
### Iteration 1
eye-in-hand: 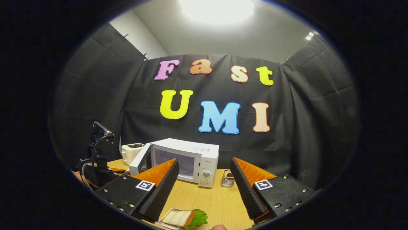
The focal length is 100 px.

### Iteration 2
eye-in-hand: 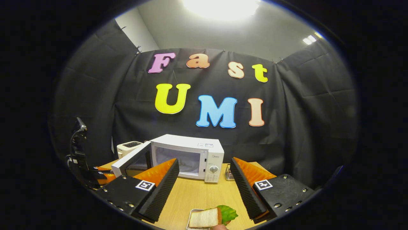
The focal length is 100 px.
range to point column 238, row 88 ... 36.1 inches.
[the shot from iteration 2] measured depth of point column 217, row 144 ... 24.4 inches.
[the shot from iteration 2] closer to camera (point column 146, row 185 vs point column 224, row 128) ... Point column 146, row 185.
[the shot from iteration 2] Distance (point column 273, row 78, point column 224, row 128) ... 36.1 inches.
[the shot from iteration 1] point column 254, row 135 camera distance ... 32.1 inches.
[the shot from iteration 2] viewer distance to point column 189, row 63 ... 36.0 inches.
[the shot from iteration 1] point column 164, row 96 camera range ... 37.0 inches.
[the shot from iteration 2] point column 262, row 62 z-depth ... 38.8 inches.
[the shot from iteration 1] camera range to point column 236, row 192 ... 16.0 inches.
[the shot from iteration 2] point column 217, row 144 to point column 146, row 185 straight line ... 23.1 inches.
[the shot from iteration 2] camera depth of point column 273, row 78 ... 37.6 inches.
